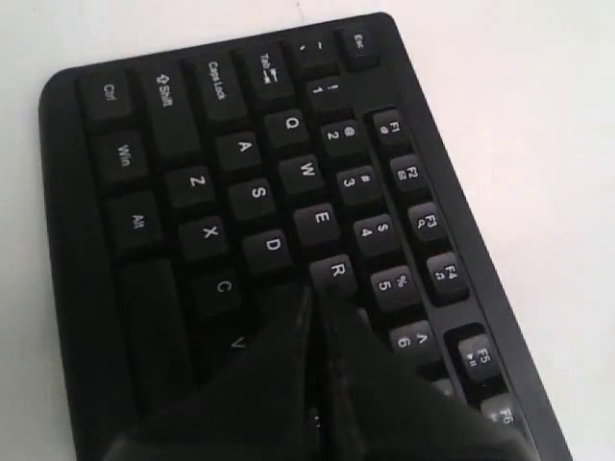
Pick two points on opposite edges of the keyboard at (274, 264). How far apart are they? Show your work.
Real size ≈ 14.4 cm
Opposite edges: (56, 296), (479, 235)
Size in pixels = √((479 - 56)² + (296 - 235)²) = 427 px
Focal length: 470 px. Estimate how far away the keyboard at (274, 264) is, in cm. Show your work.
Depth = focal length × real size / size in pixels = 470 × 14.4 / 427 = 15.9 cm
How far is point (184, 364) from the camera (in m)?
0.145
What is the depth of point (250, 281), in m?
0.155
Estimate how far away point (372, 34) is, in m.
0.191
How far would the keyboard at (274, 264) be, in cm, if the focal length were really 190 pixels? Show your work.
Depth = focal length × real size / size in pixels = 190 × 14.4 / 427 = 6.4 cm
